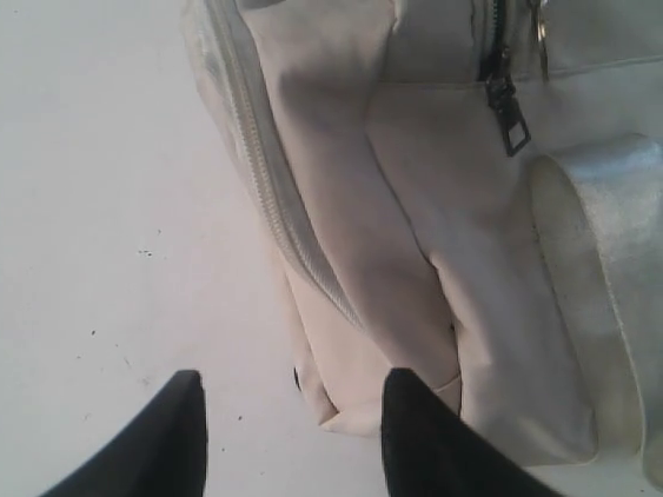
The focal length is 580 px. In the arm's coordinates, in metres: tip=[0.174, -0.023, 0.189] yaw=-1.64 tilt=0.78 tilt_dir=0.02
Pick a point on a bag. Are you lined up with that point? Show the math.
Bag: pixel (551, 315)
Where the gripper would land, going straight down: (322, 474)
Offset right in the picture ≈ 0.088 m
Offset up in the picture ≈ 0.047 m
Picture right, in the arm's axes = (cos(yaw), sin(yaw)) = (cos(-1.64), sin(-1.64)) = (-0.069, -0.998)
Picture up, in the arm's axes = (-sin(yaw), cos(yaw)) = (0.998, -0.069)
Move = offset right × picture right + offset up × picture up = 0.088 × (-0.069, -0.998) + 0.047 × (0.998, -0.069) = (0.041, -0.091) m
New position = tip + move = (0.174, -0.023) + (0.041, -0.091) = (0.215, -0.114) m
Length of the move = √(0.041² + (-0.091)²) = 0.100 m
Lined up (within 0.02 m)? 0.100 ≥ 0.02, so no
